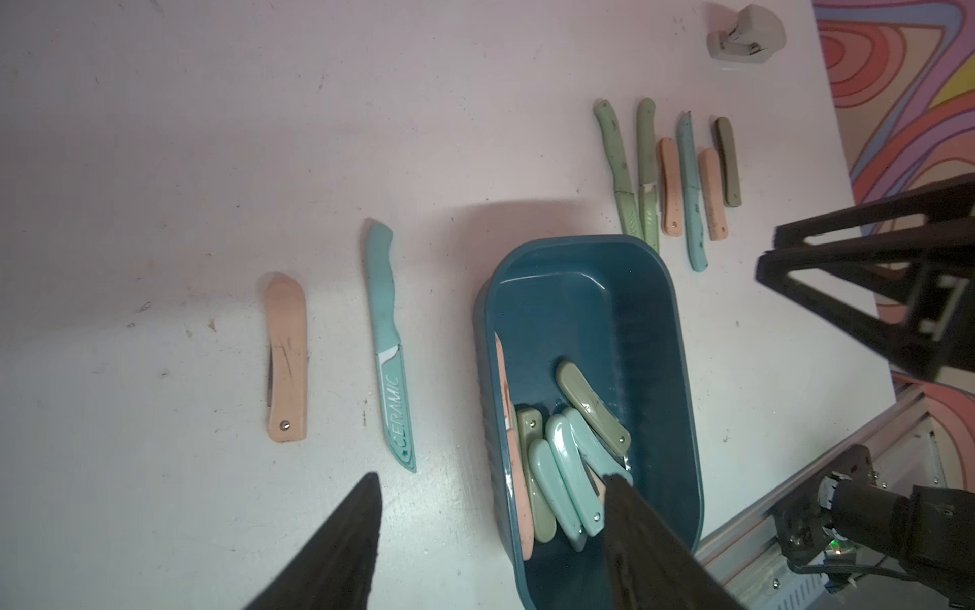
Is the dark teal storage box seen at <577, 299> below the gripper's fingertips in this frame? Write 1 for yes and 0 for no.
0
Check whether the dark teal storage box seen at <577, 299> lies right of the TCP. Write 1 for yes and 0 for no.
1
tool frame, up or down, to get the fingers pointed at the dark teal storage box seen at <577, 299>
down
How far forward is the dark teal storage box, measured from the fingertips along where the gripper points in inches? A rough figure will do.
8 inches
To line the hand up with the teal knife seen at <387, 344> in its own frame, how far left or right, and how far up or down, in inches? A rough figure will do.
left 3 inches, down 2 inches
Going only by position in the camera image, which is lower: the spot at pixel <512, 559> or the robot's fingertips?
the spot at pixel <512, 559>
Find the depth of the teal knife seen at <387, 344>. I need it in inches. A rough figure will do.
10 inches
